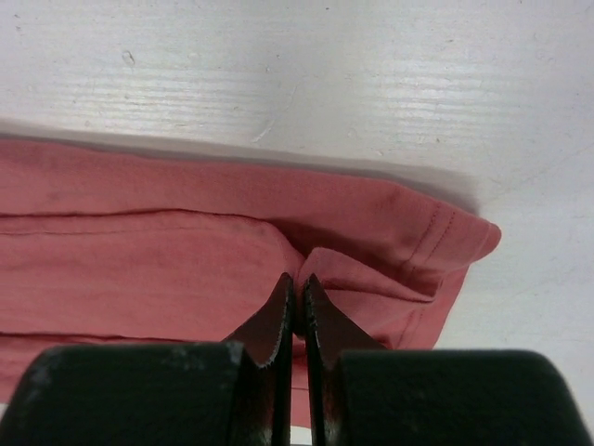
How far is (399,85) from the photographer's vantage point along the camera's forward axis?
0.13 metres

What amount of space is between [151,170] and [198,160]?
20 mm

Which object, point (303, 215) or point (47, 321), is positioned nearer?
point (303, 215)

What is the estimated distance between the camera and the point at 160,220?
171 mm

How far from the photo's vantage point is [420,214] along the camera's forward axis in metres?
0.16

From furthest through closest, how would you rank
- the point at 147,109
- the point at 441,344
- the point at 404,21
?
the point at 441,344, the point at 147,109, the point at 404,21

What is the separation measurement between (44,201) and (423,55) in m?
0.17

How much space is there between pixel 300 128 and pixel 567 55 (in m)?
0.10

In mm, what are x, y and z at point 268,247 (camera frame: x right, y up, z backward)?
(-17, -9, -175)

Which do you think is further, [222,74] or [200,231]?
[200,231]

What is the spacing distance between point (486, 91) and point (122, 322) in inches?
9.14

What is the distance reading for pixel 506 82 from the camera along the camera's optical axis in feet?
0.43

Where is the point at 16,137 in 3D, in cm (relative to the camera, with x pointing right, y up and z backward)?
(-12.3, 3.9, -15.4)

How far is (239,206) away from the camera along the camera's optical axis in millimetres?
164

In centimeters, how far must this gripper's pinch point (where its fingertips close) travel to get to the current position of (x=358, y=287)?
4.1

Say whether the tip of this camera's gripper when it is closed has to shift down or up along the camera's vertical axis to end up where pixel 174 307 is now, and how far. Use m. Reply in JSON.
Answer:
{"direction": "down", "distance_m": 0.028}

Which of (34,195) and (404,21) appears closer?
(404,21)

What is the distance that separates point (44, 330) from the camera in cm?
23.8

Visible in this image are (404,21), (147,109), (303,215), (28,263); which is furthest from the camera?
(28,263)

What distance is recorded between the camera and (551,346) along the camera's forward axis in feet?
0.73

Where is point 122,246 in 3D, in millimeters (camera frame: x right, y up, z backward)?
(-92, -9, -183)

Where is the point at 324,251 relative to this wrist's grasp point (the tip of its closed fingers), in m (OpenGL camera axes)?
(0.011, 0.008, -0.018)

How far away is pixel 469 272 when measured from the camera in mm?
189

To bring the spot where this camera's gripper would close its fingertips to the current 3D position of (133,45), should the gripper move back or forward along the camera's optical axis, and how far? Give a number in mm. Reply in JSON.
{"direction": "back", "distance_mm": 20}

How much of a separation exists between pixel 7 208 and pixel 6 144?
0.04 m

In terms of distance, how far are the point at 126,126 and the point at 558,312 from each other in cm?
24.2

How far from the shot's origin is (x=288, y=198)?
0.523 feet
